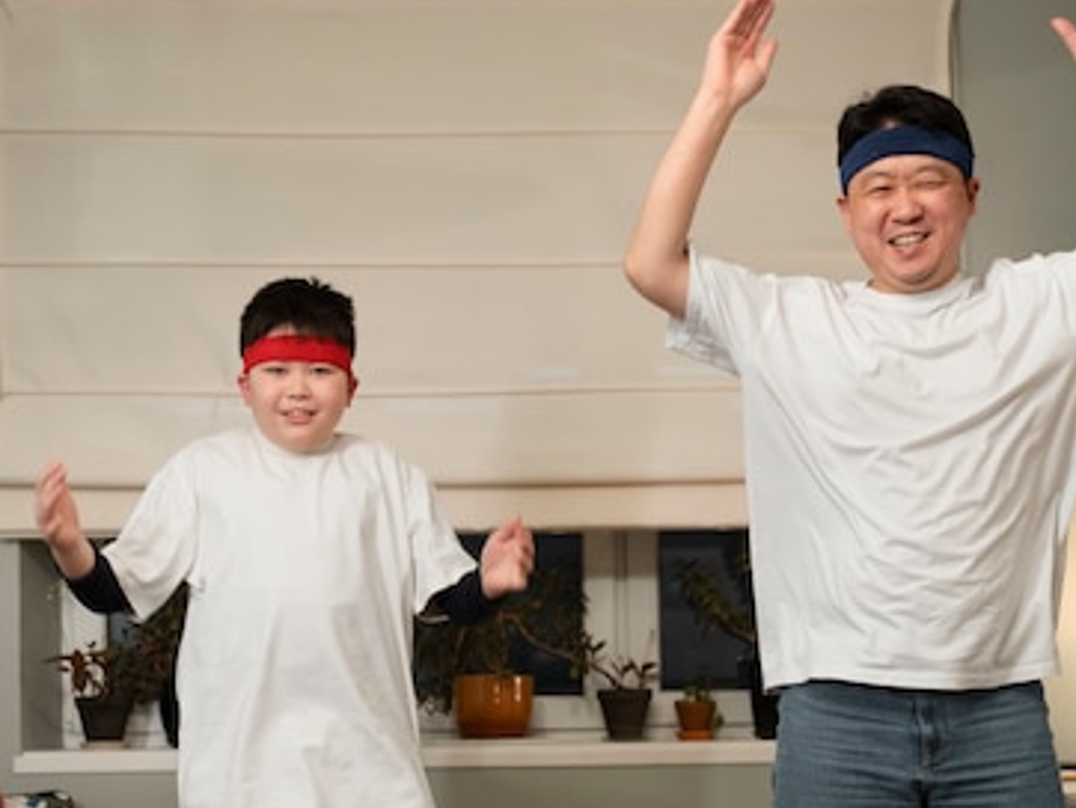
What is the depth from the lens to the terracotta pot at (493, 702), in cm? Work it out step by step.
Edge pixels: (452, 706), (533, 706)
True size across the view ≈ 17.2 cm
Size in the image = 533 - 452 = 81 px
Focal length ≈ 1740 px
Distance from the camera = focal length × true size / size in the image = 1740 × 17.2 / 81 = 369.5 cm
